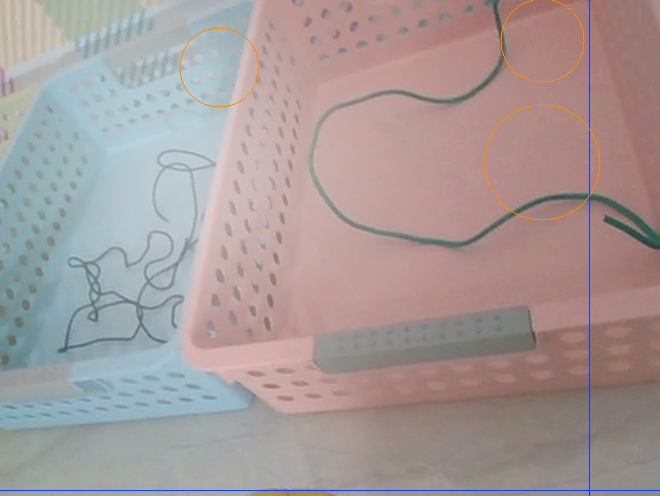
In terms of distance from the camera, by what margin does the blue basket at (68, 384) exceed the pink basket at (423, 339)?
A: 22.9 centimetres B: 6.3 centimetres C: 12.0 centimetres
B
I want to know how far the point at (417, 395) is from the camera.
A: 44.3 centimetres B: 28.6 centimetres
B
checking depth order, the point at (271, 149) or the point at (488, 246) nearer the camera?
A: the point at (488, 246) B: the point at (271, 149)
A
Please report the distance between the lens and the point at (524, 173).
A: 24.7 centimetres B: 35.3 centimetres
B
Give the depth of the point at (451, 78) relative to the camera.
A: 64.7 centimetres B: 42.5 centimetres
B
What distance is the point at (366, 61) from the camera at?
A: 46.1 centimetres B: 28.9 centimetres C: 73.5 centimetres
A
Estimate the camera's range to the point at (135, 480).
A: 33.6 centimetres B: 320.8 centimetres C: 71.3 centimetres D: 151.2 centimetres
A
